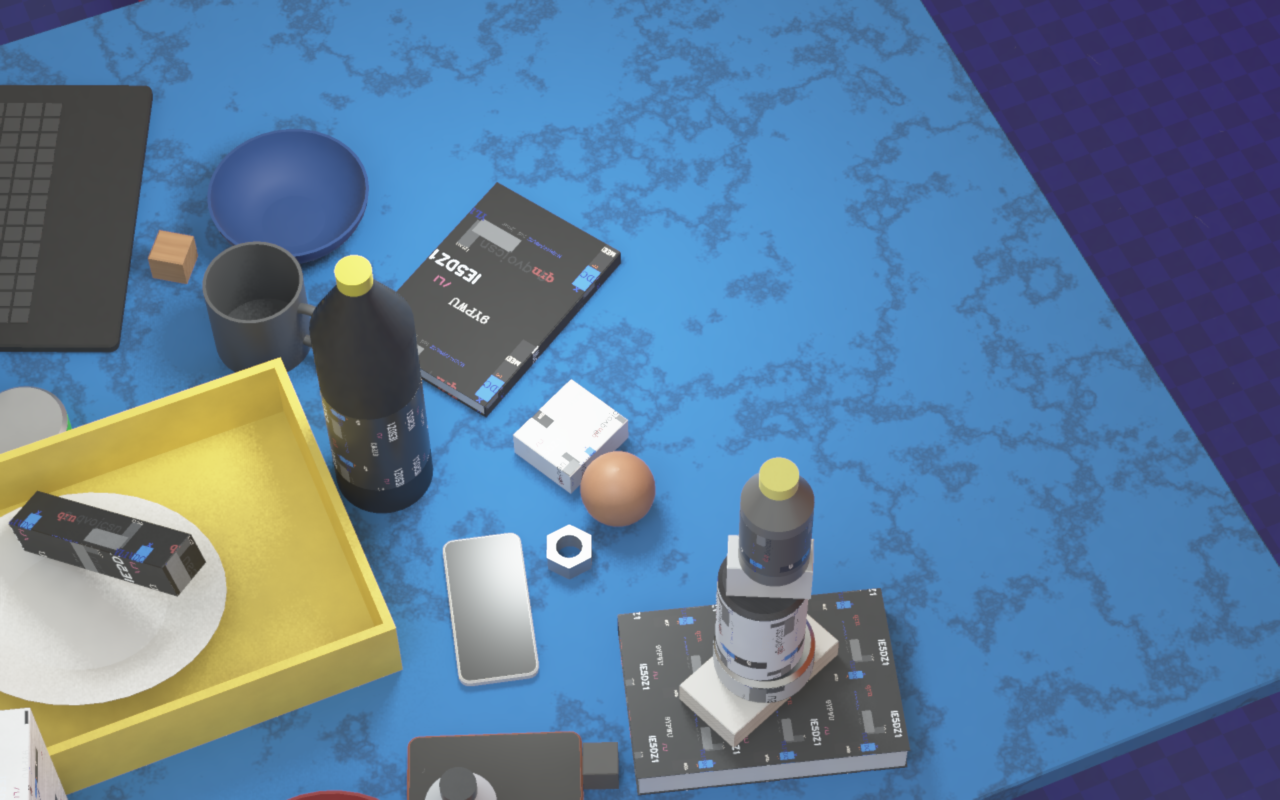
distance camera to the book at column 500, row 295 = 2.64 metres
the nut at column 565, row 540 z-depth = 2.50 metres
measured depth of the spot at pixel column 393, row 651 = 2.41 metres
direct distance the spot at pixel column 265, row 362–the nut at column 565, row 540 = 0.33 metres
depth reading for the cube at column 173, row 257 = 2.65 metres
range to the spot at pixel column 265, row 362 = 2.59 metres
